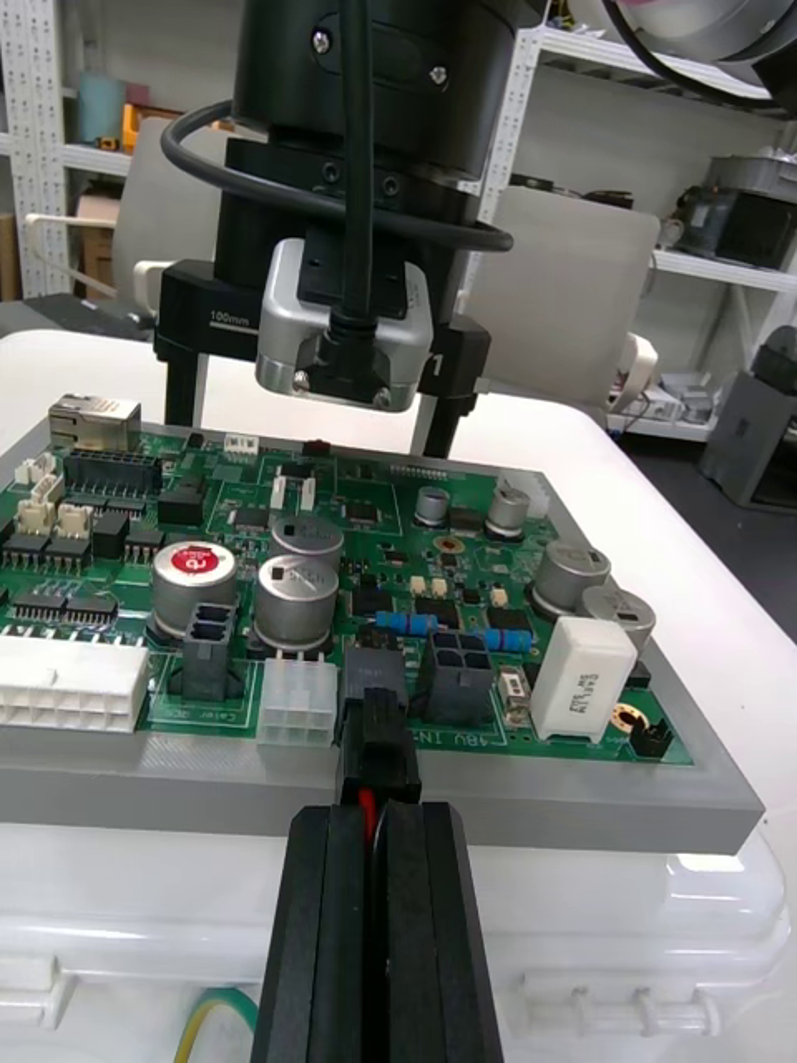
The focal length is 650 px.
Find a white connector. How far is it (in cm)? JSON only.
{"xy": [299, 713], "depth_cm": 12.0}
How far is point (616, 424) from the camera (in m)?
2.744
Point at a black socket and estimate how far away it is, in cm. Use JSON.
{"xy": [376, 673], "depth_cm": 12.8}
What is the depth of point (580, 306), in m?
1.741
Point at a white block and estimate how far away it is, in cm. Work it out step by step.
Position in the image: (581, 680)
Edge pixels: (562, 736), (603, 620)
Apparent size = √((603 − 562)² + (736 − 620)²) = 123 px
Physical size ≈ 2.5 cm
Depth = focal length × physical size ÷ apparent size = 650 × 2.5 ÷ 123 = 13.2 cm
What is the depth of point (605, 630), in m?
0.128
